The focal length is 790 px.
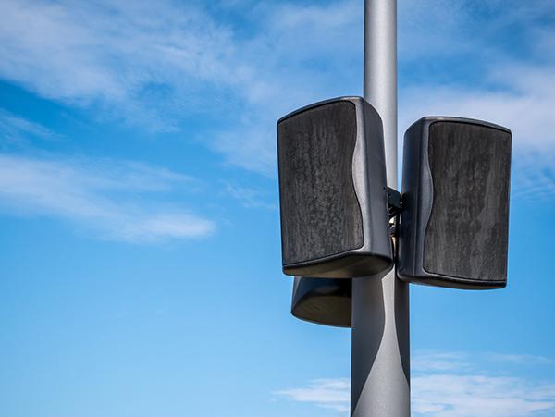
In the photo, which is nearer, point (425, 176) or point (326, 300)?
point (425, 176)

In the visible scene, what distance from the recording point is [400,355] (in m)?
4.39

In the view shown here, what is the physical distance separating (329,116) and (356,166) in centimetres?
30

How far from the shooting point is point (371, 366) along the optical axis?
435 centimetres

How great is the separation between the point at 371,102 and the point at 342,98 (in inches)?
34.7

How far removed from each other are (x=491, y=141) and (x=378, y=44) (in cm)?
118

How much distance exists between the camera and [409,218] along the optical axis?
13.7 ft

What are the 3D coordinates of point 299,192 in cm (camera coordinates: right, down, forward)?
(11, -8, 405)

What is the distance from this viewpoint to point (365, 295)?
15.0 ft

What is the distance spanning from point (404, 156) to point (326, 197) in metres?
0.66

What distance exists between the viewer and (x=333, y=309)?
18.0ft

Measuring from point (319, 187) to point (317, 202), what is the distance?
76 mm

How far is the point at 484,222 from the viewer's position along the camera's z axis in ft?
13.4

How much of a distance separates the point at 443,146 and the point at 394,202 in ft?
1.34

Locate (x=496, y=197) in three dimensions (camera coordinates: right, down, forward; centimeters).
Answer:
(115, -6, 414)

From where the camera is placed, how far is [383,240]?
3895 mm

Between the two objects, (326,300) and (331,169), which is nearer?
(331,169)

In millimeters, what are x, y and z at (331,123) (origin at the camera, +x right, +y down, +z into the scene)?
(273, -429, 3992)

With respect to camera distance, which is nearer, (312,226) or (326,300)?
(312,226)

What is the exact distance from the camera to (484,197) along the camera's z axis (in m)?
4.10

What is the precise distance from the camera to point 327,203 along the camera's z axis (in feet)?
12.8
